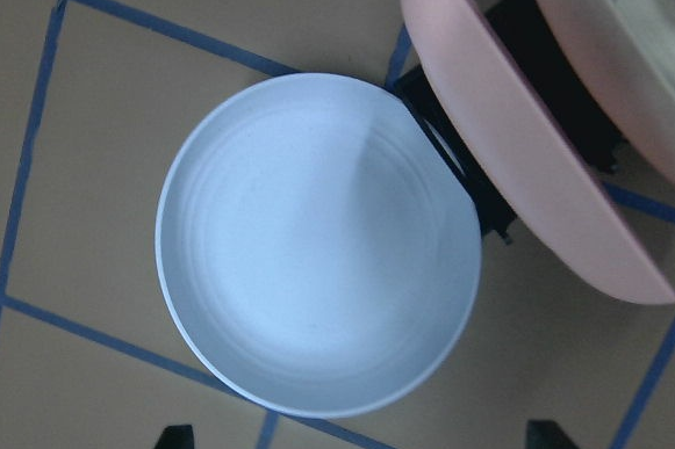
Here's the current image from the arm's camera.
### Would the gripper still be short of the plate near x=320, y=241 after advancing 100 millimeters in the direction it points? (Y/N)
Y

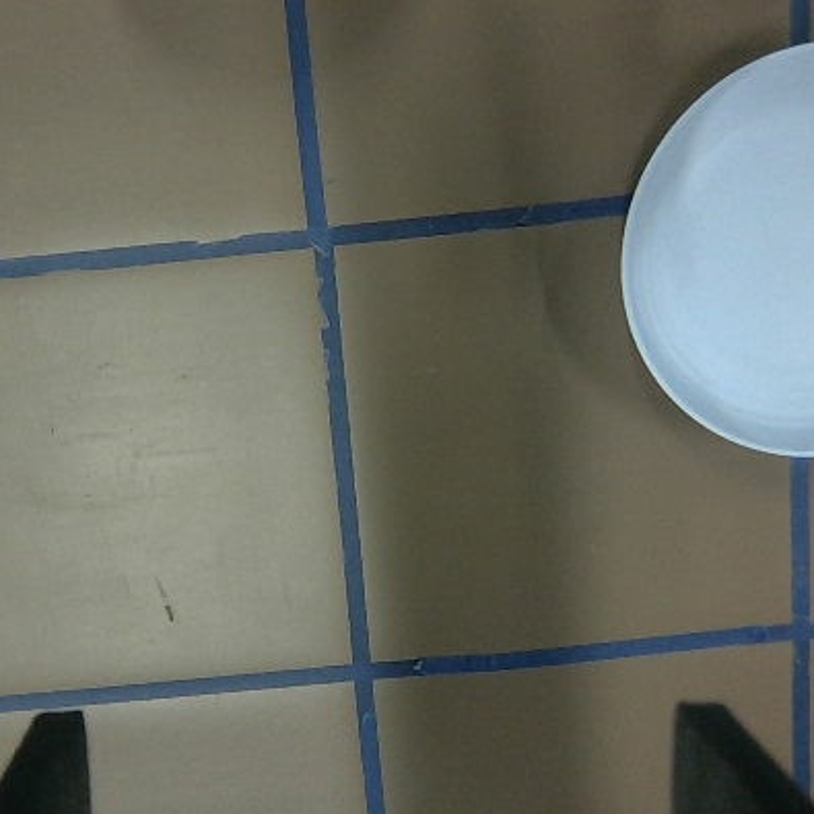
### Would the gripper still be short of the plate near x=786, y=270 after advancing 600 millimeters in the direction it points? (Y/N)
N

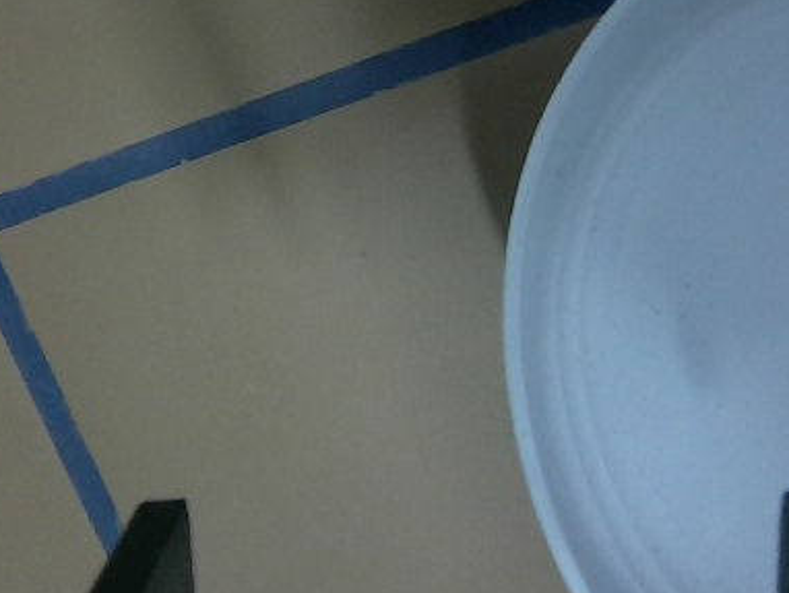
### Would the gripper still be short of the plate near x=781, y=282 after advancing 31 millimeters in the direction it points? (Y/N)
Y

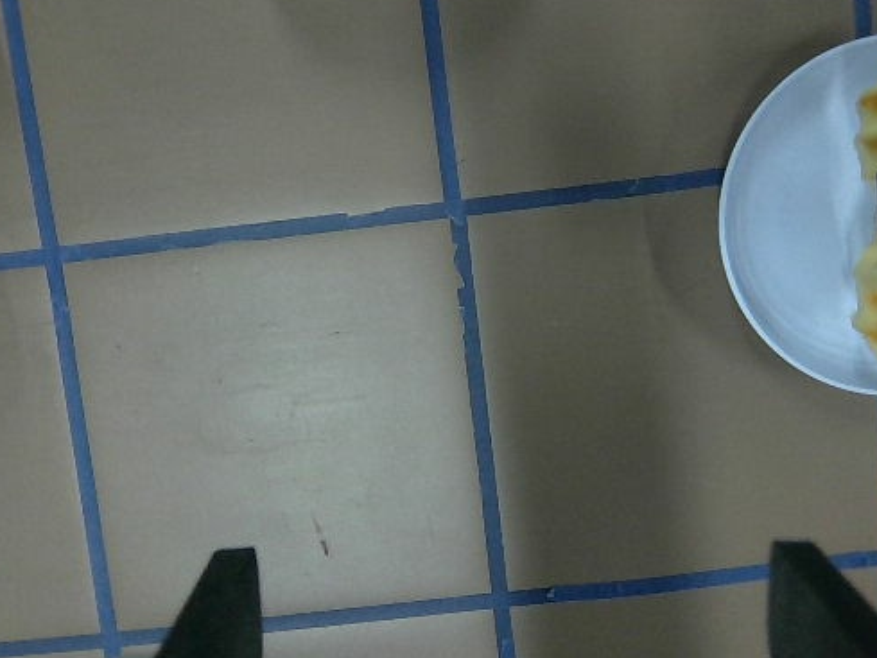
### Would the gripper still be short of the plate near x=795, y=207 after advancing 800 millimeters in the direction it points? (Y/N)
N

